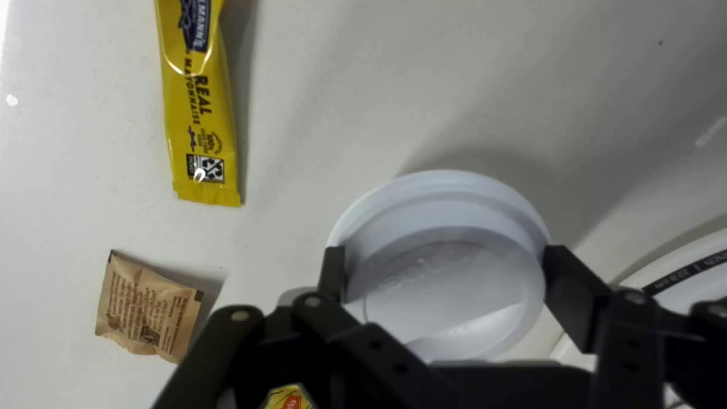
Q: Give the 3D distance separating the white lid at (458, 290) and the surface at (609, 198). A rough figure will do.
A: 10 cm
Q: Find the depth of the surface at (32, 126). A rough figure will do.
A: 17 cm
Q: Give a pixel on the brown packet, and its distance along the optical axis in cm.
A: (151, 308), 21 cm
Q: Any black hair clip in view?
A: No
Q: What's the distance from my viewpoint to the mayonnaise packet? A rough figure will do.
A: 16 cm
